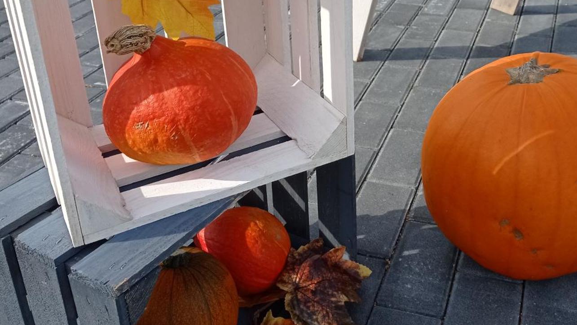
Operator: For the log: distance between the spot at (x=520, y=222) and the large orange pumpkin at (x=531, y=165)? Roughly is fine.
Robot: ~0.1 m
Operator: What distance separates the spot at (x=302, y=311) from the camera? Roughly is fine.
Robot: ~1.3 m
Operator: I'd like the distance from the camera to the large orange pumpkin at (x=531, y=165). Roughly is fine.
Robot: ~1.3 m
Operator: How far is the spot at (x=529, y=264) from me, looking through this camera? Roughly is fine.
Robot: ~1.3 m
Operator: How far is the spot at (x=477, y=310) from me, looking through this camera? Roughly is fine.
Robot: ~1.3 m
Operator: Find the depth of the spot at (x=520, y=222). Roughly is fine.
Robot: ~1.3 m
